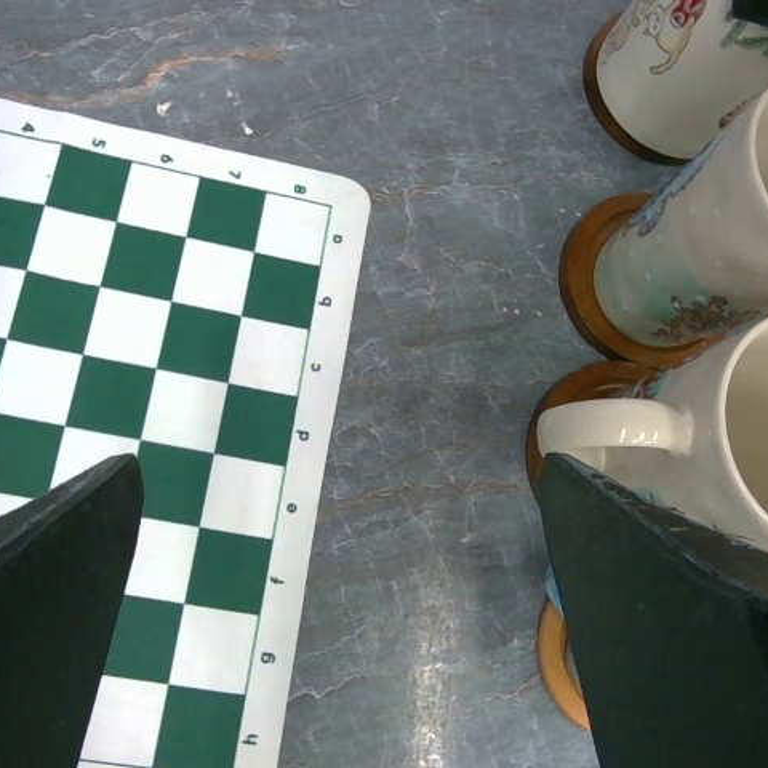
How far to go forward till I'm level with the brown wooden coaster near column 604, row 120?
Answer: Close to 12.5 inches.
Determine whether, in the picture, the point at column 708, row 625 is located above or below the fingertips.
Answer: The point at column 708, row 625 appears below the fingertips in the picture.
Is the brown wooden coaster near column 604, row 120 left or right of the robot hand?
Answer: Right for the brown wooden coaster near column 604, row 120.
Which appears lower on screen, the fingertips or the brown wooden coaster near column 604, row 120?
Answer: The fingertips are lower in the picture.
